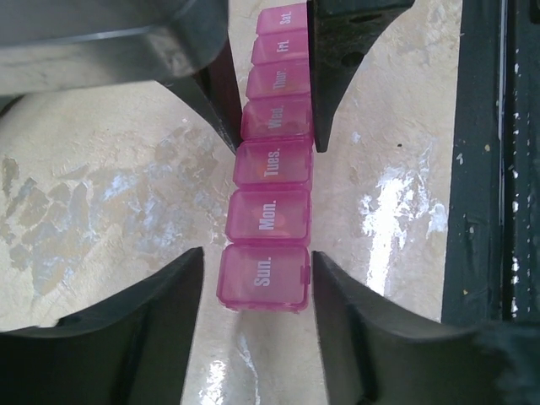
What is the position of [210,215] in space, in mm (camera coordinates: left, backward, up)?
(46, -235, -7)

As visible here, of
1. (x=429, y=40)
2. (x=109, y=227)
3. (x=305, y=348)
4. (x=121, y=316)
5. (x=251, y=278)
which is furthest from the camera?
(x=429, y=40)

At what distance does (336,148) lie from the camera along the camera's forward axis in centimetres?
24.5

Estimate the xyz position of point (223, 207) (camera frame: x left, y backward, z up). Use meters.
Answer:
(0.037, -0.236, -0.001)

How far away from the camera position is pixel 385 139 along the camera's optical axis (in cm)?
24.5

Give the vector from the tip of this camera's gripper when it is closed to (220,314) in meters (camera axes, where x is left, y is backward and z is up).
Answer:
(0.028, -0.067, -0.047)

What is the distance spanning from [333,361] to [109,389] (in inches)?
2.49

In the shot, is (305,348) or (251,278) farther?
(305,348)

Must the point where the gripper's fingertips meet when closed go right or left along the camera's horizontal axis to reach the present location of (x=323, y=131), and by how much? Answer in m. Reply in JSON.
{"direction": "right", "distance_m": 0.032}

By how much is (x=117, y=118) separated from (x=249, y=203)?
169 mm

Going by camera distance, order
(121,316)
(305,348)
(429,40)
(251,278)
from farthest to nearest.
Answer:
(429,40)
(305,348)
(251,278)
(121,316)

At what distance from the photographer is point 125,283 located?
224mm

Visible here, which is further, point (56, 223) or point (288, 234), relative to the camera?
point (56, 223)

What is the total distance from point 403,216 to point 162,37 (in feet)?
0.717

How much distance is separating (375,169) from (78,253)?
22.1cm

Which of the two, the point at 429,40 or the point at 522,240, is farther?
the point at 429,40

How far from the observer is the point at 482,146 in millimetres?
250

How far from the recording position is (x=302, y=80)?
187 millimetres

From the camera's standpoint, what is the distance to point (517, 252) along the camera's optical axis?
213 millimetres

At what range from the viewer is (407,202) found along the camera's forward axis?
0.230 meters

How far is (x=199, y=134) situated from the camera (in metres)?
0.254

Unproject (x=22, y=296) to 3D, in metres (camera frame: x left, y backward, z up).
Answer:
(0.175, -0.225, -0.063)

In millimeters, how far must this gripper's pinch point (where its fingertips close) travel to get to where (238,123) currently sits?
73

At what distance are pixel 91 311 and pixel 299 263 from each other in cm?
8.4

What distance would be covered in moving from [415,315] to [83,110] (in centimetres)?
28.5

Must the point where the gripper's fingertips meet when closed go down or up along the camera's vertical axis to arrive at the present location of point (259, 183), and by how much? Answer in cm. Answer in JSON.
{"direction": "up", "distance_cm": 3.5}

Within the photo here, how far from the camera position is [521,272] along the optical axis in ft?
0.685
